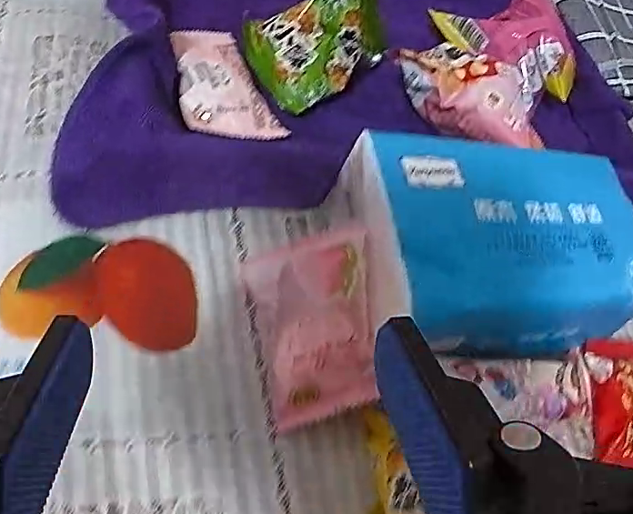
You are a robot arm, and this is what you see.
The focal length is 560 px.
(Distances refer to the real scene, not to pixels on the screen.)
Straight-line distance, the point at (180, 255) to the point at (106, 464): 3.7 inches.
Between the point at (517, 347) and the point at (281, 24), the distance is 7.8 inches.
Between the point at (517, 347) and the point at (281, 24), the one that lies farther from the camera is the point at (281, 24).
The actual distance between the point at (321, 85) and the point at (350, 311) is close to 5.2 inches.
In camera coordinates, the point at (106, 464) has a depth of 7.2 inches.
